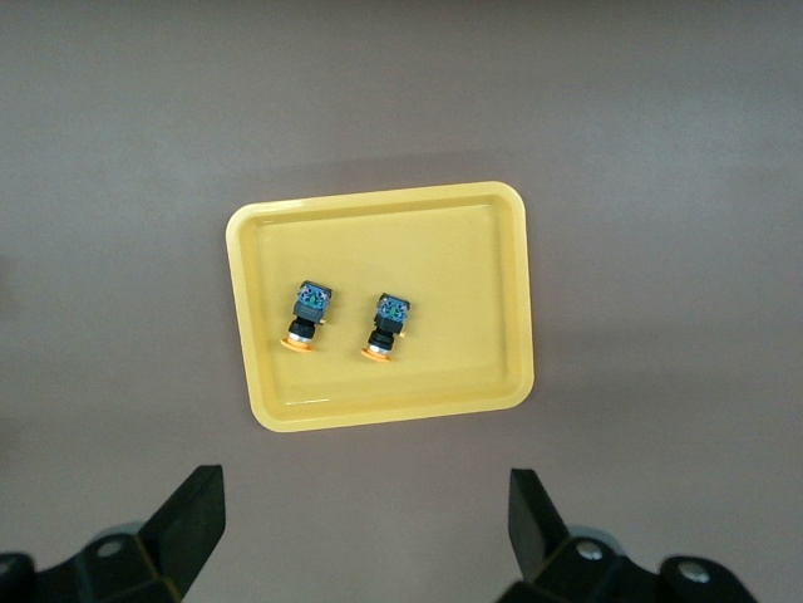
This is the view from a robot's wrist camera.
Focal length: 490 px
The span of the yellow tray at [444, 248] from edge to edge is 332 mm.
